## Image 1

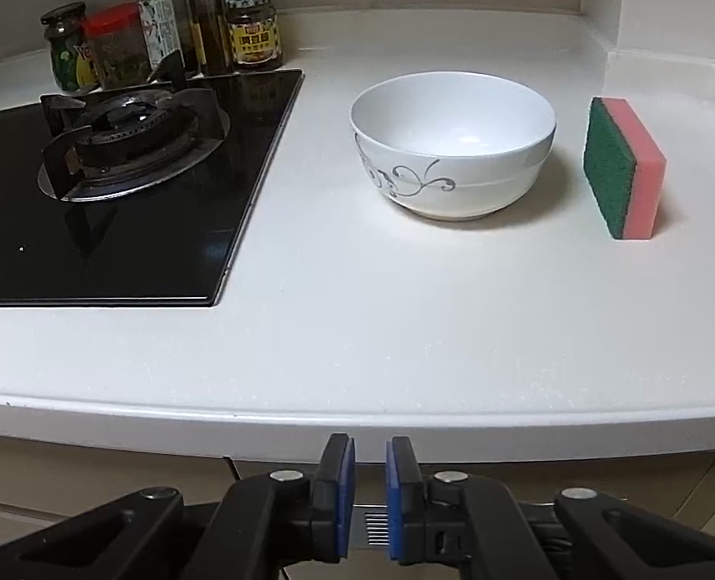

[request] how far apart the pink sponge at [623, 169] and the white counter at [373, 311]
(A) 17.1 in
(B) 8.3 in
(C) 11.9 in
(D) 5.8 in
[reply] B
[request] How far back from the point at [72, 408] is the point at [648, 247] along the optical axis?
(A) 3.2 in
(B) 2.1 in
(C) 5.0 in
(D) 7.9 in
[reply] A
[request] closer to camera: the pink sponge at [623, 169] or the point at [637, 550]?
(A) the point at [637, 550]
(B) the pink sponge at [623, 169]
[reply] A
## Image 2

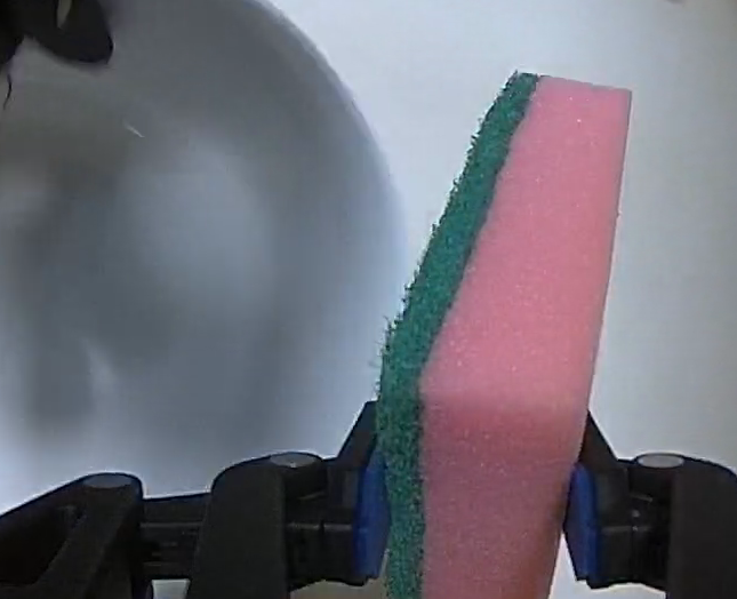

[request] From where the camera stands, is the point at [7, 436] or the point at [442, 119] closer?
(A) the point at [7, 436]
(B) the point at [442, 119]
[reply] A
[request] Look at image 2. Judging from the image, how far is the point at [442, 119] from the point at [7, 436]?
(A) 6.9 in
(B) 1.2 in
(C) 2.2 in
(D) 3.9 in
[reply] A
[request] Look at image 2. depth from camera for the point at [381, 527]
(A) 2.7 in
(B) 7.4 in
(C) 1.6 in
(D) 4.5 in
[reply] D
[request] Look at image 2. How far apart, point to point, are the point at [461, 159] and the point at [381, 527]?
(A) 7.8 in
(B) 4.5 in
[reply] A
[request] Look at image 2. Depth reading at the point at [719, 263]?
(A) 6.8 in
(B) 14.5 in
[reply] B
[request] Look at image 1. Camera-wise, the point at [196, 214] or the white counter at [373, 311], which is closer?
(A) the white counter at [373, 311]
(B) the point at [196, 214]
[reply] A
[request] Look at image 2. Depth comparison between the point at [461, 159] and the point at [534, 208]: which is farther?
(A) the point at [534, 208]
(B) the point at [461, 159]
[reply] B
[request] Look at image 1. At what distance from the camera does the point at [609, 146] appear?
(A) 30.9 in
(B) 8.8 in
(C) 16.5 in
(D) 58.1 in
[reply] C
